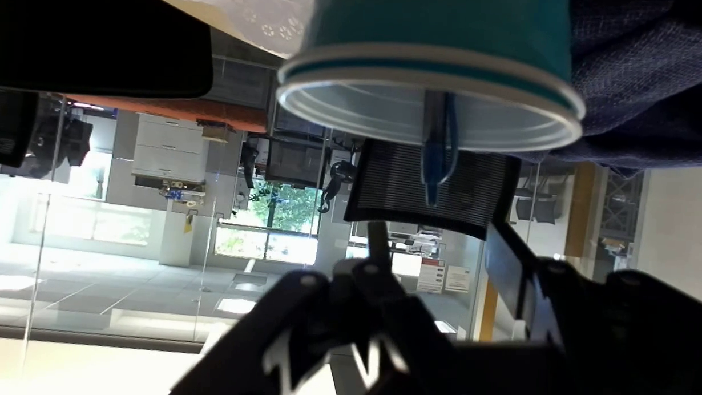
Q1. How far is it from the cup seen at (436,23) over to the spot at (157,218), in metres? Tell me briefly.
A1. Looks like 5.21 meters.

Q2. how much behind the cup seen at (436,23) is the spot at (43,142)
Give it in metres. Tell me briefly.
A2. The spot at (43,142) is farther by 4.26 meters.

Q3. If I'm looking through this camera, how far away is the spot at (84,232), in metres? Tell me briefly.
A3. About 4.70 meters.

